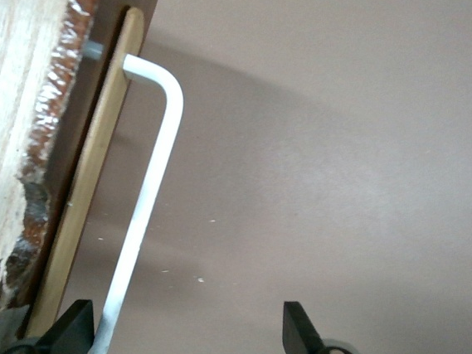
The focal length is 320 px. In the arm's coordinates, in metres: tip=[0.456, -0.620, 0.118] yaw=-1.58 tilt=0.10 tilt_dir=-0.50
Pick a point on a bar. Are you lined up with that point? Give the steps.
Bar: pixel (145, 201)
Spot straight below the gripper: (191, 266)
Gap right in the image: about -0.016 m
Gap up in the image: about 0.061 m
Image right, in the arm's axes = (cos(yaw), sin(yaw)) = (cos(-1.58), sin(-1.58)) = (-0.009, -1.000)
Image up, in the arm's axes = (-sin(yaw), cos(yaw)) = (1.000, -0.009)
Move = gap right * image right + gap up * image up = -0.016 * (-0.009, -1.000) + 0.061 * (1.000, -0.009) = (0.061, 0.015) m
Target = tip + move = (0.456, -0.620) + (0.061, 0.015) = (0.517, -0.605) m
Distance to move = sqrt(0.061^2 + 0.015^2) = 0.063 m
Lined up (within 0.02 m)? 0.063 >= 0.02, so no
